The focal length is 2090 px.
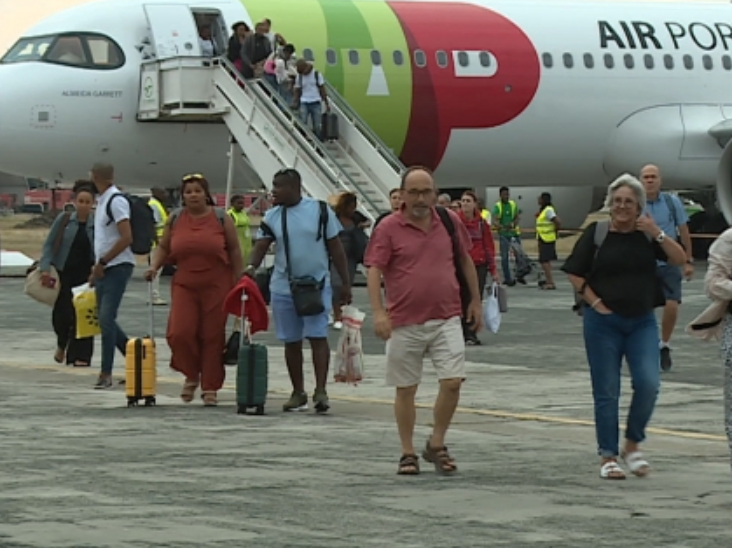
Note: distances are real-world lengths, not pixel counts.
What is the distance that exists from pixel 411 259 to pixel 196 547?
3384 millimetres

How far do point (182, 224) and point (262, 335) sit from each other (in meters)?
5.56

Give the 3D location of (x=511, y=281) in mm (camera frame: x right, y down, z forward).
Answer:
(2159, 118, 31039)

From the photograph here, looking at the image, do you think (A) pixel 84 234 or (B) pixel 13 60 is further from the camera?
(B) pixel 13 60

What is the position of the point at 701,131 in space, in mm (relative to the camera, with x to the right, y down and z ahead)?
(5134, -2179, 31748)

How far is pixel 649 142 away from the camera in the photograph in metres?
31.6

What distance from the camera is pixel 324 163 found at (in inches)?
1071

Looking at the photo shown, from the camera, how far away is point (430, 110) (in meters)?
29.6

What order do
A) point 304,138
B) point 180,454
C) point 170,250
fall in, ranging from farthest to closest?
point 304,138 > point 170,250 > point 180,454

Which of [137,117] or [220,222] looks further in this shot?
[137,117]

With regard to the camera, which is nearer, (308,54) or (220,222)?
(220,222)

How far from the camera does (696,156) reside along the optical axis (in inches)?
1250

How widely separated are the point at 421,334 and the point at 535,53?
1989 cm

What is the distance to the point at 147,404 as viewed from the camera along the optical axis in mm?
14335

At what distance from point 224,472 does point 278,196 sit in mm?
3806

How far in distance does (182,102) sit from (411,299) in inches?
683

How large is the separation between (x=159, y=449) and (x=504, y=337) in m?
8.96

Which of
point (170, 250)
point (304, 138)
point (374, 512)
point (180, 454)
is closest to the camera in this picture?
point (374, 512)

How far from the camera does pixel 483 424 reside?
42.9 feet

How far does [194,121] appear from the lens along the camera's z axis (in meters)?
28.7

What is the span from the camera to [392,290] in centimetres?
1127

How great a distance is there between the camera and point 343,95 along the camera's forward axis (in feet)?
95.4

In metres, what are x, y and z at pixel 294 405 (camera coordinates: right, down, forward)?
(-0.47, 0.88, 13.91)
